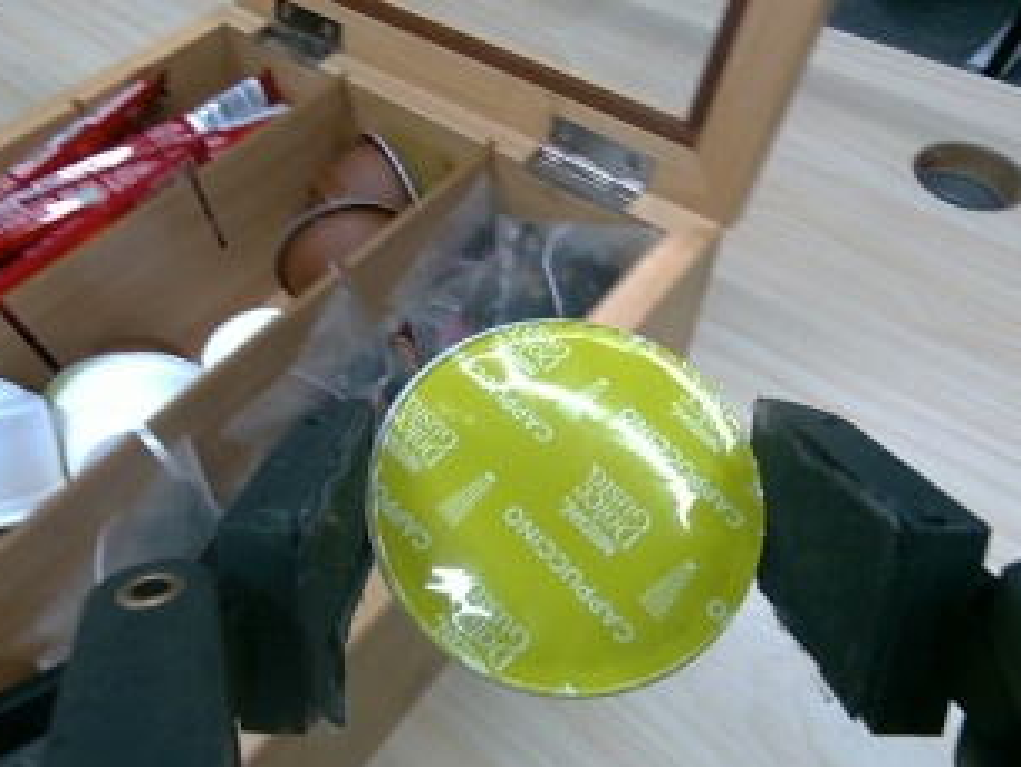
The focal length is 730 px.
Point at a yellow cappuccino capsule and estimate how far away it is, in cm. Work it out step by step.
Position in the image: (564, 507)
Edge pixels: (369, 507), (761, 507)
Apparent span = 761 − 369 = 392 px
Real span ≈ 4.5 cm
Depth = focal length × real span / apparent span = 730 × 4.5 / 392 = 8.4 cm
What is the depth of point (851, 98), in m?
0.371
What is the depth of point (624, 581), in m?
0.078
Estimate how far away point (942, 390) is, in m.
0.268
